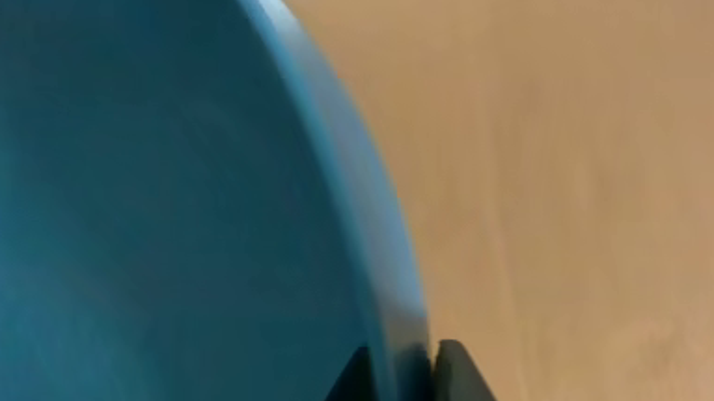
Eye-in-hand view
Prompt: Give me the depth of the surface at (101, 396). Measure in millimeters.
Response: 142 millimeters

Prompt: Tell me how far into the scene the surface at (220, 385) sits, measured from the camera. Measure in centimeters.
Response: 13.0 centimeters

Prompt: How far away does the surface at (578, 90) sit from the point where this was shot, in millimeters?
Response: 378 millimeters

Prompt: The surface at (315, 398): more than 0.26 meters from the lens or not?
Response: no

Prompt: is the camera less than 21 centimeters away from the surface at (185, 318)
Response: yes

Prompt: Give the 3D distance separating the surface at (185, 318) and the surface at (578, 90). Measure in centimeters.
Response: 31.8 centimeters

